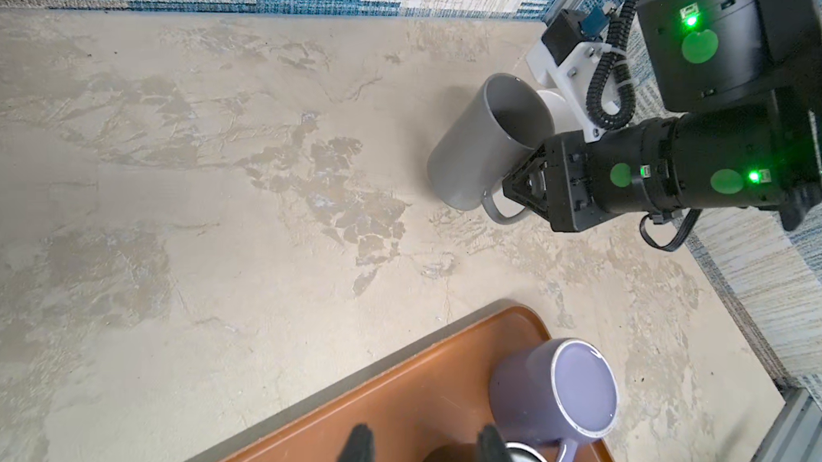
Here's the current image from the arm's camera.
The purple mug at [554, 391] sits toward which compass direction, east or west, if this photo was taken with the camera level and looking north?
east

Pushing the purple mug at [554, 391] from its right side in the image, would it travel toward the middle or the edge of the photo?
the middle

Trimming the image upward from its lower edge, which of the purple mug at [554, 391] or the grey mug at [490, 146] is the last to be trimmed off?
the grey mug

